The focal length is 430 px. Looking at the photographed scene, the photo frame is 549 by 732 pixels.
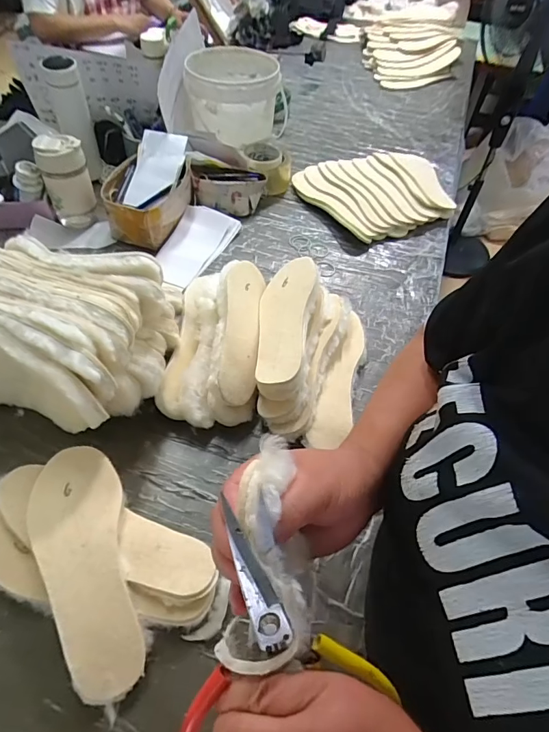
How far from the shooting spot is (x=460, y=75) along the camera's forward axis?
4.750 feet

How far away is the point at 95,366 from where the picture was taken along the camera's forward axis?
46.3 cm

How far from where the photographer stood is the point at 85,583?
42.9 centimetres

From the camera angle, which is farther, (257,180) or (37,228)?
(257,180)

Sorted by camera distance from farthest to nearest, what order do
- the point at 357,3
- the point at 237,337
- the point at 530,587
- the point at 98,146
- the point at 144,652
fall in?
1. the point at 357,3
2. the point at 98,146
3. the point at 237,337
4. the point at 144,652
5. the point at 530,587

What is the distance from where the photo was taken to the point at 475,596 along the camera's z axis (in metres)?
0.227

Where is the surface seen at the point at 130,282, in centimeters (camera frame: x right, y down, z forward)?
(-18.3, -10.7, 55.2)

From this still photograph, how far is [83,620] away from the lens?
414 mm

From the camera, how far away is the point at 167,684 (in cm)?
42.2

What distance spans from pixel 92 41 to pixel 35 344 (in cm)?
128.8

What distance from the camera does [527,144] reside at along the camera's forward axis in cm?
213.8

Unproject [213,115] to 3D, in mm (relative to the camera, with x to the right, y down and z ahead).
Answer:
(-130, -535, 928)

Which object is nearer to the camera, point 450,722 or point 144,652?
point 450,722

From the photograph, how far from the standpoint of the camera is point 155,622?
44.3 centimetres

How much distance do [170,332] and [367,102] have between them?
1.099 m

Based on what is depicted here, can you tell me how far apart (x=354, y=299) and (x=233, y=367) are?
1.055 ft

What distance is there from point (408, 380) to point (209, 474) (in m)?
0.306

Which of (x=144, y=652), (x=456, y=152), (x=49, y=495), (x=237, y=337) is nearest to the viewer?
(x=144, y=652)

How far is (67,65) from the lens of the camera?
2.568 ft

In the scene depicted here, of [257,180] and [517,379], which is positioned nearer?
[517,379]

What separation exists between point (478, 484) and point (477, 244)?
2205 mm

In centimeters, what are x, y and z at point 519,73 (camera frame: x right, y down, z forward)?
(85.3, -102.0, 151.2)

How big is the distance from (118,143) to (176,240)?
27.6 cm
